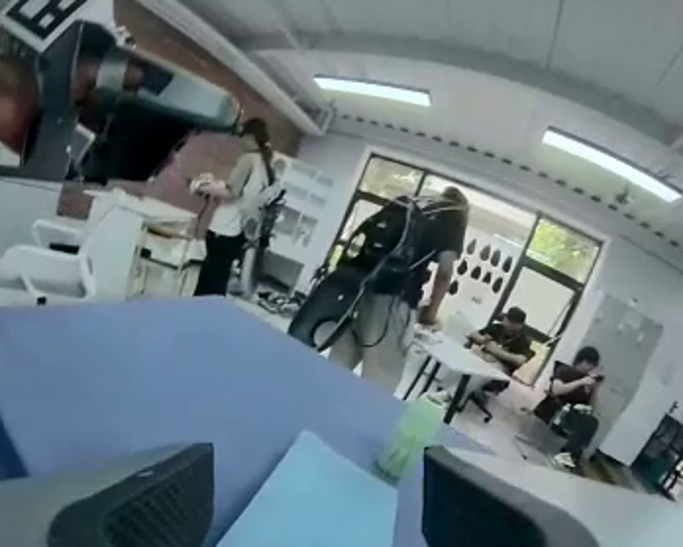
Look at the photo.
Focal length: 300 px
**Question:** The spot at 511,130 is how far from the camera? In cm, please.
**Answer:** about 294 cm

**Question:** how far is it the spot at 440,118 to the spot at 144,89
In cm, please.
**Answer:** about 398 cm

**Question:** please estimate depth for the spot at 434,391
In cm, please.
**Answer:** about 310 cm

**Question:** Checking: how far is the spot at 354,71 from my camera right now? In cm, please.
**Answer:** about 317 cm

**Question:** Do you think the spot at 144,89 or the spot at 440,118 is closer to the camera?
**Answer:** the spot at 144,89

